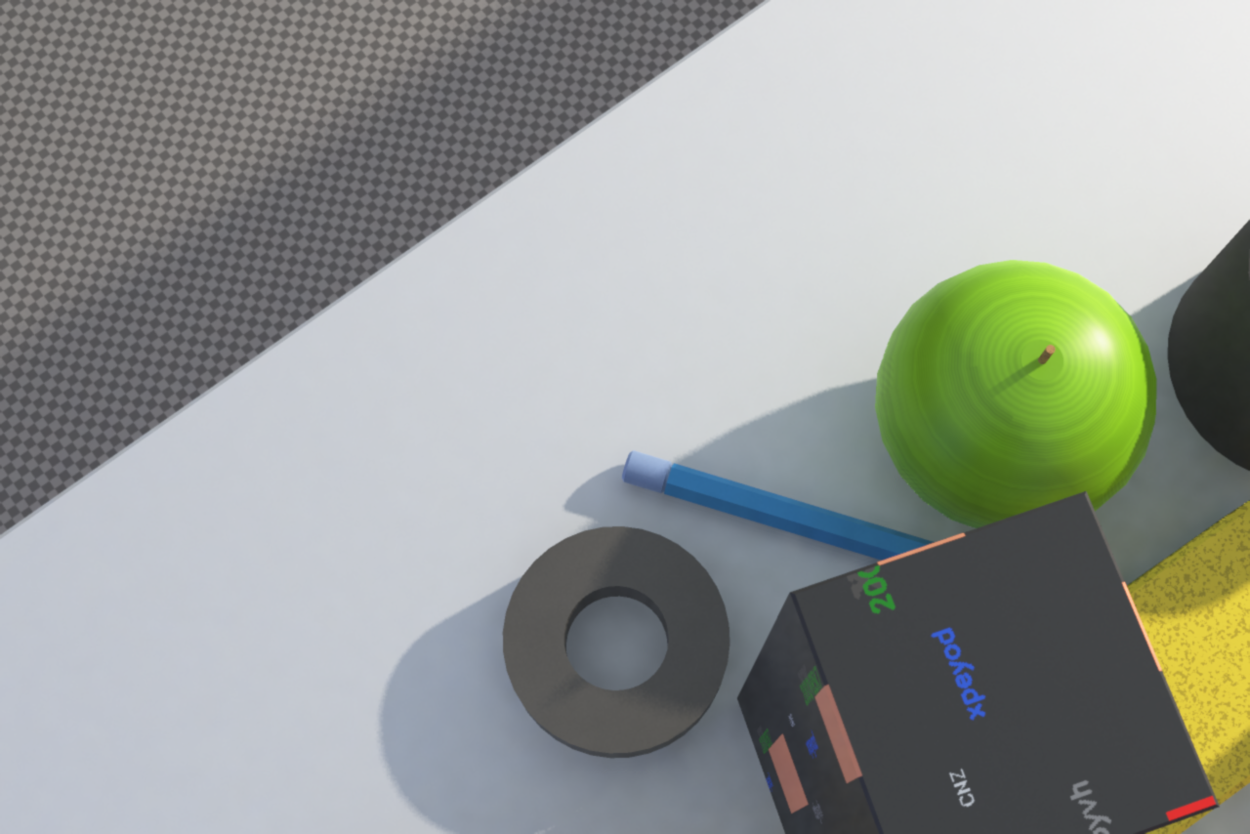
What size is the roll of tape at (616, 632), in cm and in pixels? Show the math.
Physical span ≈ 7.0 cm
Edges: (616, 526), (616, 757)
Span in the image = 757 − 526 = 231 px
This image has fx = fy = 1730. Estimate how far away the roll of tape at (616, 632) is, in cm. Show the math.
Distance = focal length × physical span ÷ span in the image = 1730 × 7.0 ÷ 231 = 52.4 cm
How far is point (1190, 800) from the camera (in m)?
0.341
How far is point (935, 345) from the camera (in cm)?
50.2
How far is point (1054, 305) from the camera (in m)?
0.498
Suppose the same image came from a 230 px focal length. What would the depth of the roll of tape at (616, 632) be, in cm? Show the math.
Distance = focal length × physical span ÷ span in the image = 230 × 7.0 ÷ 231 = 7.0 cm
